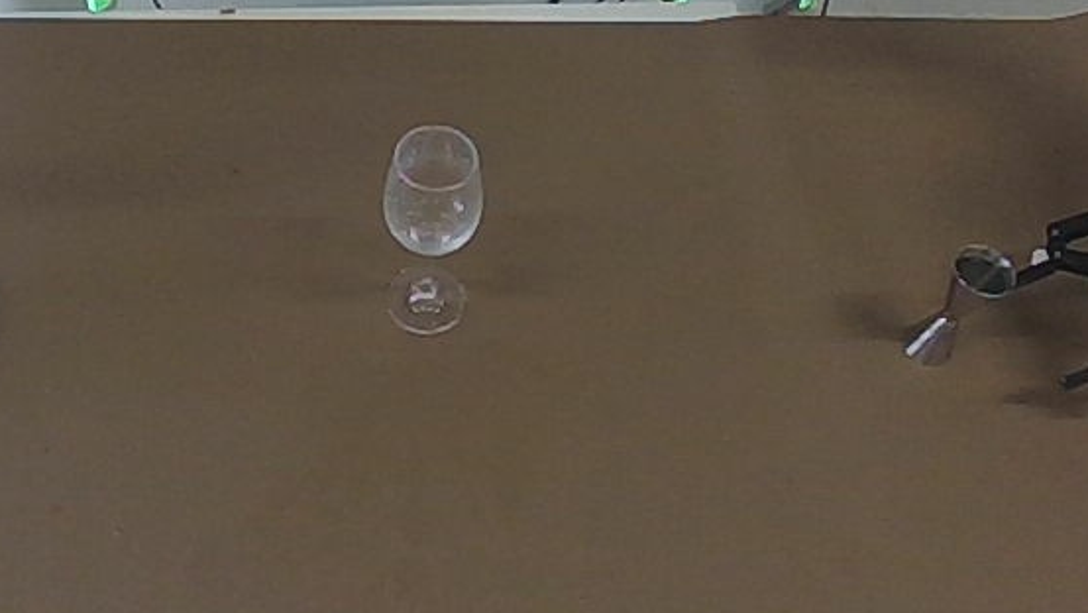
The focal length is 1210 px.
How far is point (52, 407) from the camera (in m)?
0.980
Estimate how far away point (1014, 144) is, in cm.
116.4
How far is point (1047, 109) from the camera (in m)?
1.193
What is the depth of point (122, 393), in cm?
98.9
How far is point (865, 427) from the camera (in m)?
0.979
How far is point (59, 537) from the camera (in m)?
0.918
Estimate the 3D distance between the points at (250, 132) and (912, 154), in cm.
63.2
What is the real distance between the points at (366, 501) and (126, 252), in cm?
31.9
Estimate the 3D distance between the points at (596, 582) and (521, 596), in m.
0.057
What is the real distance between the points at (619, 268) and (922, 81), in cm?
39.9
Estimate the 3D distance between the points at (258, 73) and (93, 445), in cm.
42.5
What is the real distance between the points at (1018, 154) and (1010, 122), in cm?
4.1
